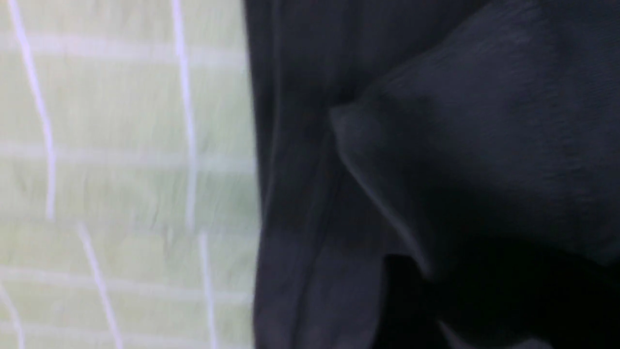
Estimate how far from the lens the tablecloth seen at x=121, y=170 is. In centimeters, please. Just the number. 15.2
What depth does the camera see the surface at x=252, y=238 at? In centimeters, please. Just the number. 16.7
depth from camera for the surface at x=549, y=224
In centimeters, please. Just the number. 13.2
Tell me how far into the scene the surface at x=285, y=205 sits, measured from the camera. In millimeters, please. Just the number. 149
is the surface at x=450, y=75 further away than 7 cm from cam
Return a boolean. true
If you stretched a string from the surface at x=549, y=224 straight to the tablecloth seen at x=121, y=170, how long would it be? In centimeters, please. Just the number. 14.0
